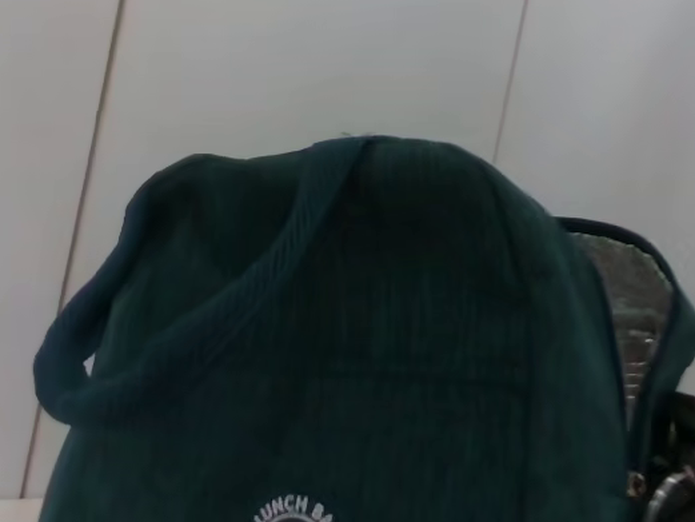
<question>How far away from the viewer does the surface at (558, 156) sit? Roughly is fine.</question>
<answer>81 cm</answer>
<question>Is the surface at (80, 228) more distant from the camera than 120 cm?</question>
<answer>no</answer>
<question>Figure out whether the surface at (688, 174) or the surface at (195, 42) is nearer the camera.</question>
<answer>the surface at (195, 42)</answer>
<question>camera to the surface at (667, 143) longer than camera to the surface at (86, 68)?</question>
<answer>yes</answer>
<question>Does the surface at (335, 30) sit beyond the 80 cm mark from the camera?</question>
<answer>no</answer>
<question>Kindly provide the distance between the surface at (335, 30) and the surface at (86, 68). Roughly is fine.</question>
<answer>20 cm</answer>
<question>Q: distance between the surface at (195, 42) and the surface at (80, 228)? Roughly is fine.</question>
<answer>14 cm</answer>
